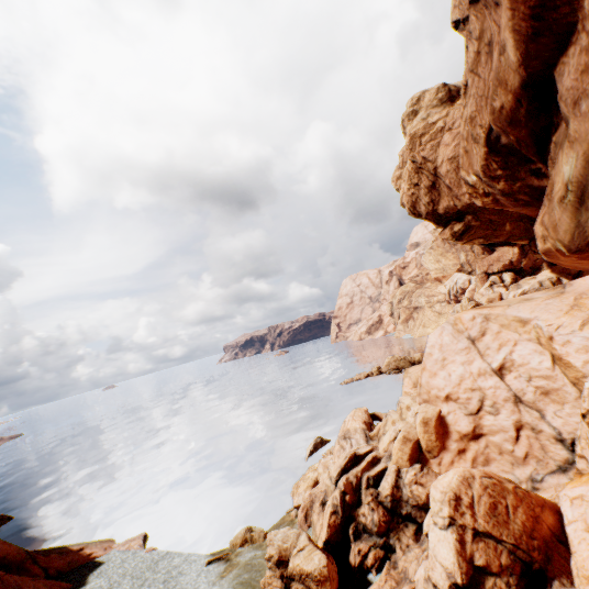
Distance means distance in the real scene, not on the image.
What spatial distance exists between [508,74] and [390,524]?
17565mm

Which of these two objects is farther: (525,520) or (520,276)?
(520,276)

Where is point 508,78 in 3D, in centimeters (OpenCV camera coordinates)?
(547, -547, 898)

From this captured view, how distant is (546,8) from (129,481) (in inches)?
1992

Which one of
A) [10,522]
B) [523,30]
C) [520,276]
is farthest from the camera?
[520,276]

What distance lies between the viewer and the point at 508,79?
29.5 ft

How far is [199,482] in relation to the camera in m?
34.5

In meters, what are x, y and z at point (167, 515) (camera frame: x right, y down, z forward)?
(-10.63, 18.76, 29.26)

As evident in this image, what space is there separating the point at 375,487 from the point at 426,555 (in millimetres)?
4536

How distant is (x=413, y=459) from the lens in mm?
16400

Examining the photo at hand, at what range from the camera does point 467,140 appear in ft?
47.3

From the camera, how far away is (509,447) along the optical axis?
14.0 m

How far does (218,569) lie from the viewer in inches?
750

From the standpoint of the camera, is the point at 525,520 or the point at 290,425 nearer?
the point at 525,520

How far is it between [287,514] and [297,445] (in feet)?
44.0

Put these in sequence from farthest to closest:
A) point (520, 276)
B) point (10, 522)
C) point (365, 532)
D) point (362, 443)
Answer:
point (520, 276) → point (10, 522) → point (362, 443) → point (365, 532)

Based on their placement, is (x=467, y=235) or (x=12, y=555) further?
(x=467, y=235)

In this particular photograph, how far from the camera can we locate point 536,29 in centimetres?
750

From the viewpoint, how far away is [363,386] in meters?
55.2

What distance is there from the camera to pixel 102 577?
67.7 feet

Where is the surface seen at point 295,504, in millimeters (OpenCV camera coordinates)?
(67, 13314, 21417)

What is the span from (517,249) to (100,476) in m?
85.0

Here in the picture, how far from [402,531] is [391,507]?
106 cm
